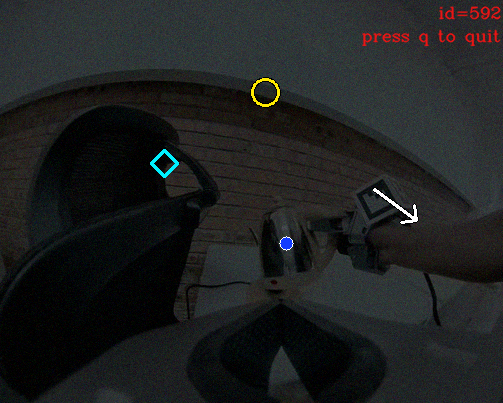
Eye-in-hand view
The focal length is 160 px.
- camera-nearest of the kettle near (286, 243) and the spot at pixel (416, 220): The kettle near (286, 243).
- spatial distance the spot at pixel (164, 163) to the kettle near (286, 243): 27.5 centimetres.
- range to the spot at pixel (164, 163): 24.2 centimetres.
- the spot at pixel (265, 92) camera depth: 63.6 centimetres.
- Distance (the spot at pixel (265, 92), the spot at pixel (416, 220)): 154.5 centimetres.
